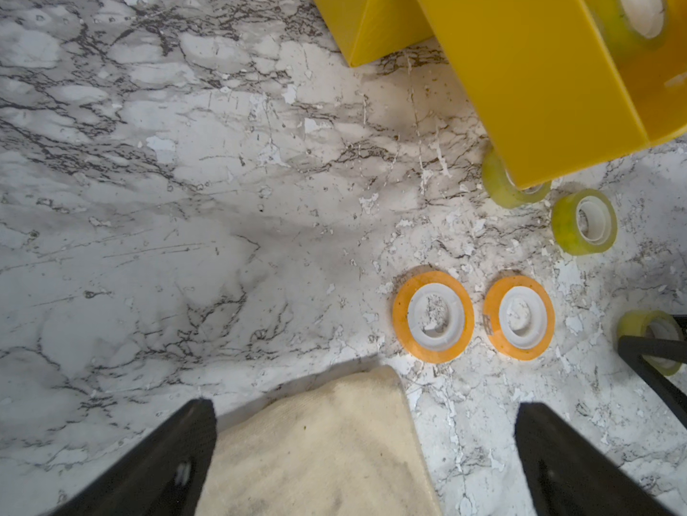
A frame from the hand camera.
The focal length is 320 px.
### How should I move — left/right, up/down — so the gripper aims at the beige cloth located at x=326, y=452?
Jog 0.8 inches left and 3.6 inches down.

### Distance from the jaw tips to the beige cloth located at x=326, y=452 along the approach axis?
1.8 inches ahead.

